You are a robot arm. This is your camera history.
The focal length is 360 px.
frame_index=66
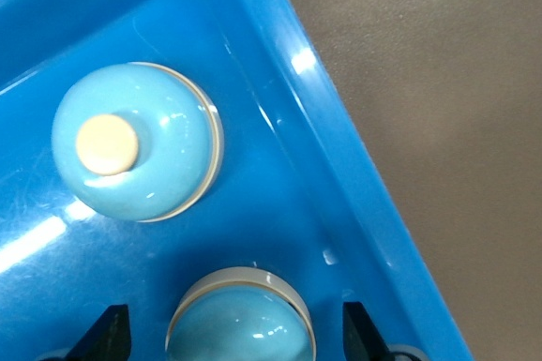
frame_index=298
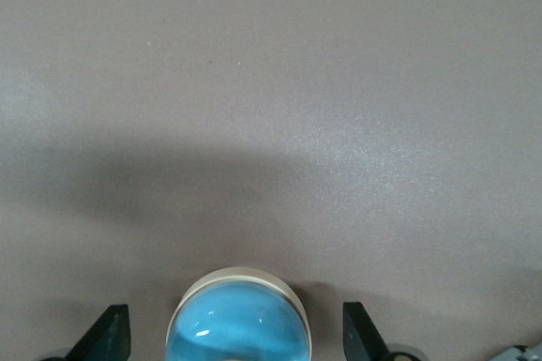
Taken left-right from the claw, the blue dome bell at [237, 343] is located 0.002 meters to the right.
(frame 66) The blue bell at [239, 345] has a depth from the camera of 0.123 meters.
